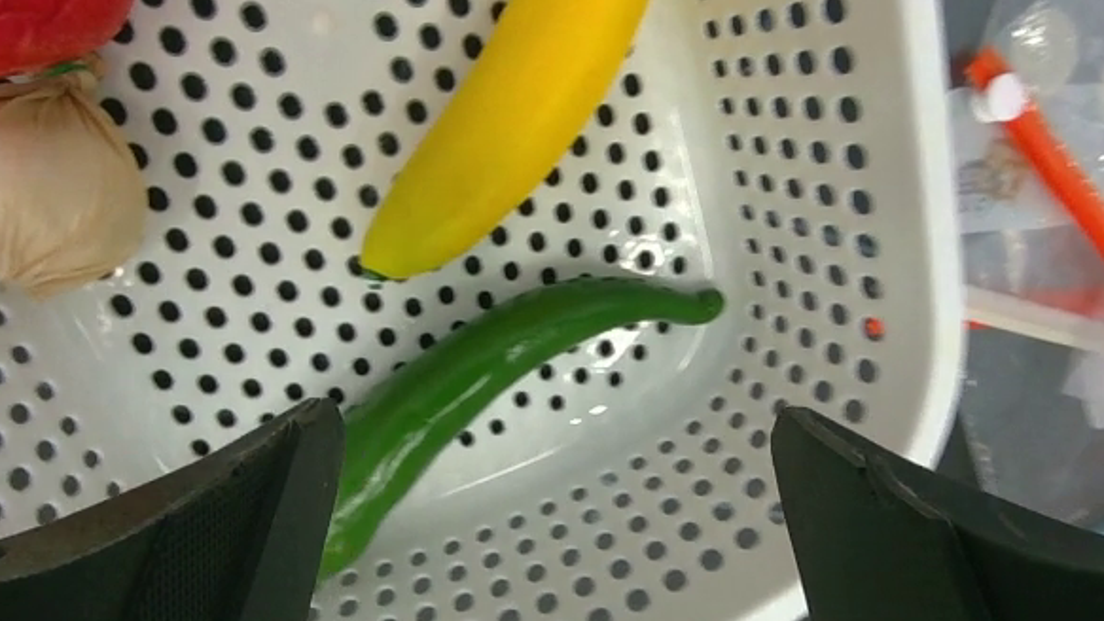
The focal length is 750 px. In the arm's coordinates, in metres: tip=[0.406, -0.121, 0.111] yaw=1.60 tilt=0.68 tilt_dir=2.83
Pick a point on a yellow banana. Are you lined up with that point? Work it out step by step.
Yellow banana: pixel (536, 46)
Where the gripper would land, going straight down: (499, 342)
Offset right in the picture ≈ 0.008 m
Offset up in the picture ≈ 0.078 m
Picture right, in the arm's axes = (cos(yaw), sin(yaw)) = (cos(1.60), sin(1.60)) = (-0.029, 1.000)
Picture up, in the arm's axes = (-sin(yaw), cos(yaw)) = (-1.000, -0.029)
Move = offset right · picture right + offset up · picture up = 0.008 · (-0.029, 1.000) + 0.078 · (-1.000, -0.029) = (-0.078, 0.006) m
New position = tip + move = (0.406, -0.121) + (-0.078, 0.006) = (0.328, -0.115) m
Length of the move = √((-0.078)² + 0.006²) = 0.078 m
Lined up (within 0.02 m)? 0.078 ≥ 0.02, so no
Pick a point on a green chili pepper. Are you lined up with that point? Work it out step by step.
Green chili pepper: pixel (536, 349)
Where the gripper would land, going straight down: (499, 342)
Offset right in the picture ≈ 0.011 m
Offset up in the picture ≈ -0.003 m
Picture right, in the arm's axes = (cos(yaw), sin(yaw)) = (cos(1.60), sin(1.60)) = (-0.029, 1.000)
Picture up, in the arm's axes = (-sin(yaw), cos(yaw)) = (-1.000, -0.029)
Move = offset right · picture right + offset up · picture up = 0.011 · (-0.029, 1.000) + (-0.003) · (-1.000, -0.029) = (0.003, 0.011) m
New position = tip + move = (0.406, -0.121) + (0.003, 0.011) = (0.409, -0.110) m
Length of the move = √(0.003² + 0.011²) = 0.011 m
Lined up (within 0.02 m)? 0.011 < 0.02, so yes
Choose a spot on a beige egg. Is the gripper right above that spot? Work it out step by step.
Beige egg: pixel (44, 207)
Where the gripper would land, going straight down: (499, 342)
Offset right in the picture ≈ -0.103 m
Offset up in the picture ≈ 0.041 m
Picture right, in the arm's axes = (cos(yaw), sin(yaw)) = (cos(1.60), sin(1.60)) = (-0.029, 1.000)
Picture up, in the arm's axes = (-sin(yaw), cos(yaw)) = (-1.000, -0.029)
Move = offset right · picture right + offset up · picture up = -0.103 · (-0.029, 1.000) + 0.041 · (-1.000, -0.029) = (-0.038, -0.104) m
New position = tip + move = (0.406, -0.121) + (-0.038, -0.104) = (0.368, -0.225) m
Length of the move = √((-0.038)² + (-0.104)²) = 0.111 m
Lined up (within 0.02 m)? 0.111 ≥ 0.02, so no
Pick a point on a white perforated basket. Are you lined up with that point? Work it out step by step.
White perforated basket: pixel (921, 197)
Where the gripper would land, going straight down: (499, 342)
Offset right in the picture ≈ 0.089 m
Offset up in the picture ≈ 0.042 m
Picture right, in the arm's axes = (cos(yaw), sin(yaw)) = (cos(1.60), sin(1.60)) = (-0.029, 1.000)
Picture up, in the arm's axes = (-sin(yaw), cos(yaw)) = (-1.000, -0.029)
Move = offset right · picture right + offset up · picture up = 0.089 · (-0.029, 1.000) + 0.042 · (-1.000, -0.029) = (-0.045, 0.088) m
New position = tip + move = (0.406, -0.121) + (-0.045, 0.088) = (0.361, -0.033) m
Length of the move = √((-0.045)² + 0.088²) = 0.099 m
Lined up (within 0.02 m)? 0.099 ≥ 0.02, so no
